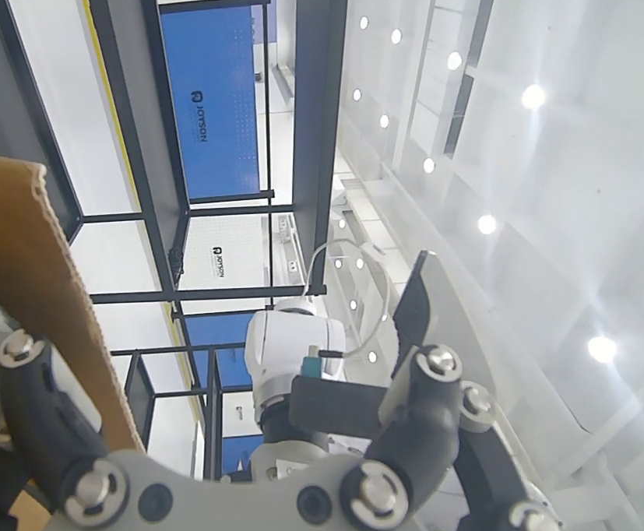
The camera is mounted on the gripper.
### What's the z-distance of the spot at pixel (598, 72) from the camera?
Approx. 444.0 centimetres.

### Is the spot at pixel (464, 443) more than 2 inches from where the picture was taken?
Yes.

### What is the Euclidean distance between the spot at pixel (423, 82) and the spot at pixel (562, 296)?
Approx. 325.1 centimetres.

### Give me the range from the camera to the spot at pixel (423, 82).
Approx. 542.7 centimetres.

